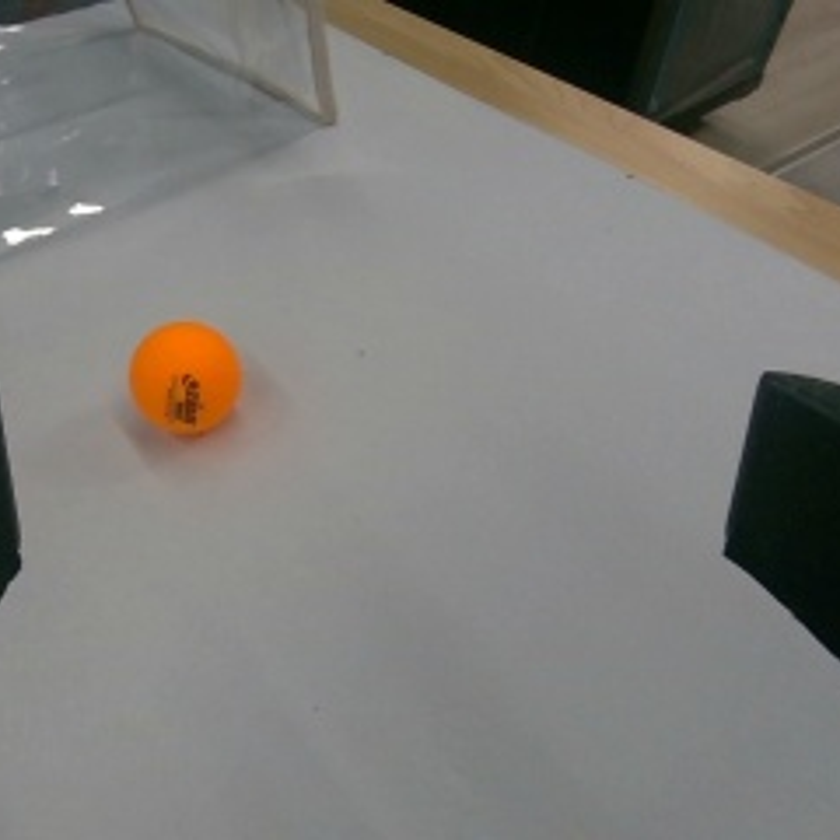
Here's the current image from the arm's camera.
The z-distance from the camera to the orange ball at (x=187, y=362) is 25.9 cm.
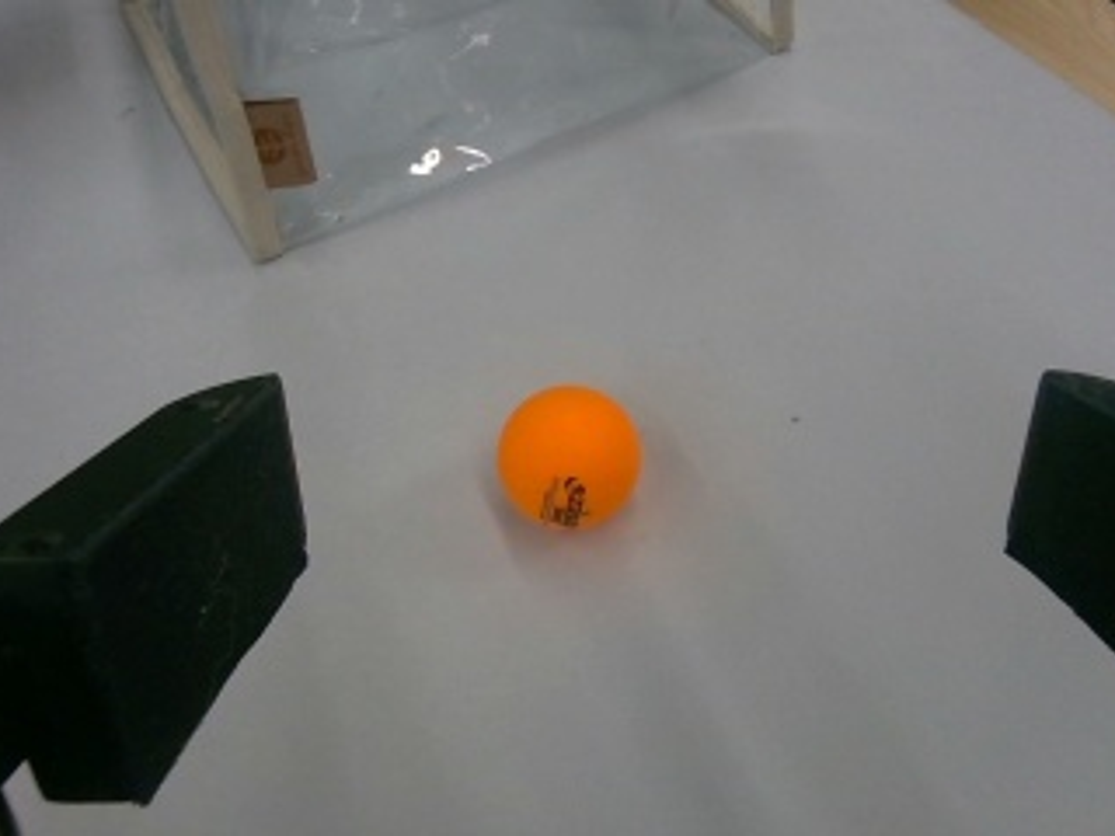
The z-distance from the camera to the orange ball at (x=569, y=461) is 19.6 cm.
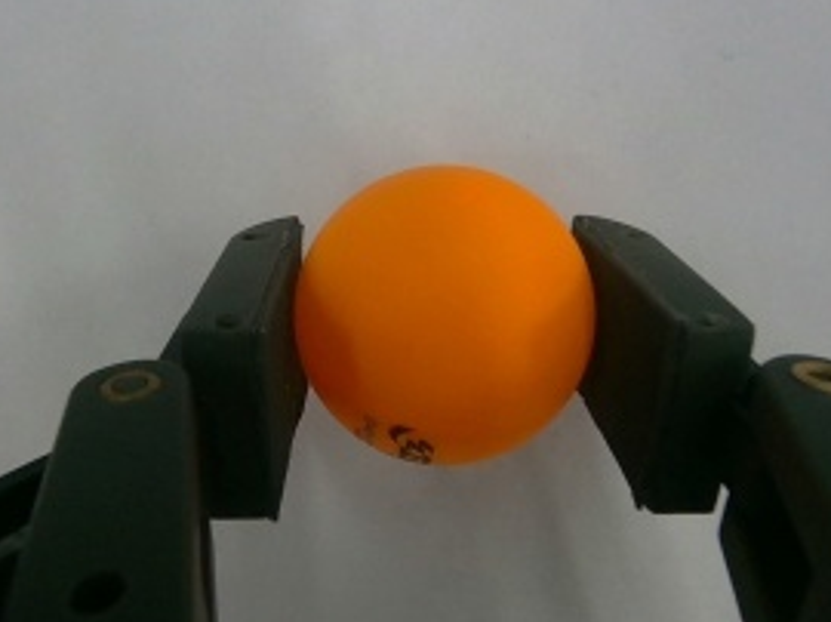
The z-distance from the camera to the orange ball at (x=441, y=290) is 8.5 cm.
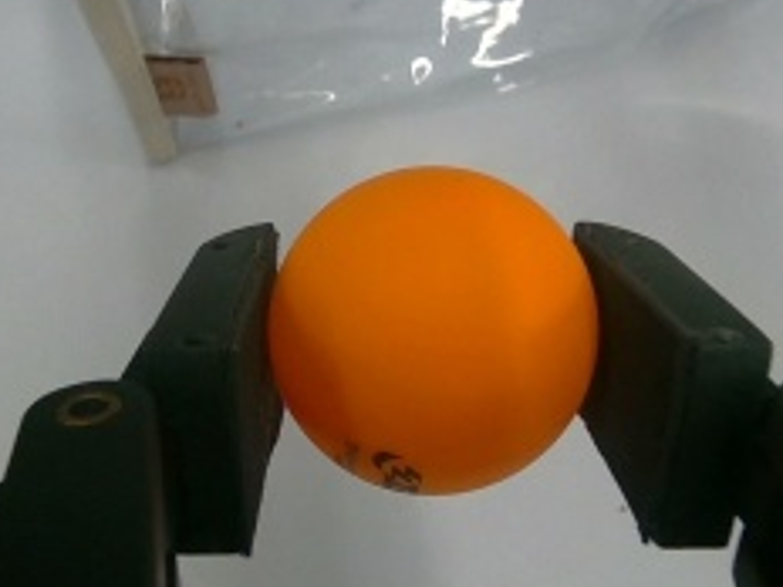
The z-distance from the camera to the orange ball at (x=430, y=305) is 8.7 cm.
